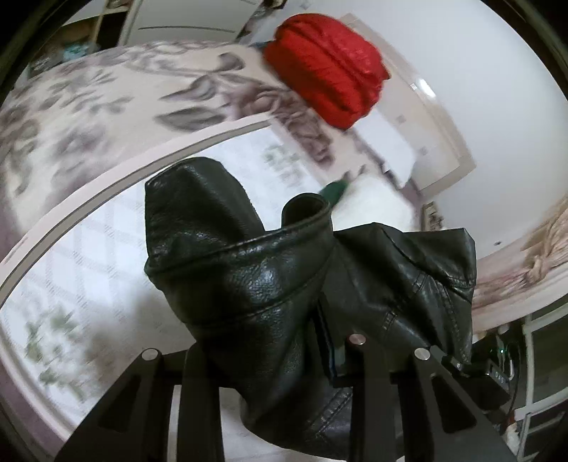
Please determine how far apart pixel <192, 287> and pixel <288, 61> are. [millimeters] roughly 1046 millimeters
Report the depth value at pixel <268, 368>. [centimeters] Approximately 7.3 centimeters.
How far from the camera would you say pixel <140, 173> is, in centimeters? About 30.1 centimeters.
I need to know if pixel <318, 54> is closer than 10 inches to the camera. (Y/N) N
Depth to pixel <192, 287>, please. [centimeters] Approximately 6.1 centimeters.
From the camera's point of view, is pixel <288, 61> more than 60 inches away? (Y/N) N
